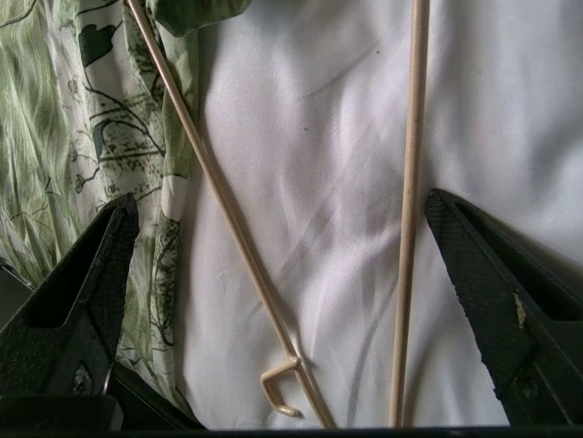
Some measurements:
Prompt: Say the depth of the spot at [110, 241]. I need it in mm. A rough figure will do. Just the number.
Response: 91

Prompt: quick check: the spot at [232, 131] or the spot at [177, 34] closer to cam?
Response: spot at [177, 34]

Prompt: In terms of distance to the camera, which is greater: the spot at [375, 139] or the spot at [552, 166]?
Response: spot at [375, 139]

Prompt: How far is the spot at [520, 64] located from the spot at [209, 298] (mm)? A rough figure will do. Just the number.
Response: 149

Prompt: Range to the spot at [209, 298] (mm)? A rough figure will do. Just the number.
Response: 185

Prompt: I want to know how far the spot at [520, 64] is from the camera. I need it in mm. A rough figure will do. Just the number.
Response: 99

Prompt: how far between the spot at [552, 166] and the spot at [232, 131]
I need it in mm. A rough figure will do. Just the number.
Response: 106

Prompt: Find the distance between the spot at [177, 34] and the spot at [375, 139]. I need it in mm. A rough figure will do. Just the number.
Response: 76

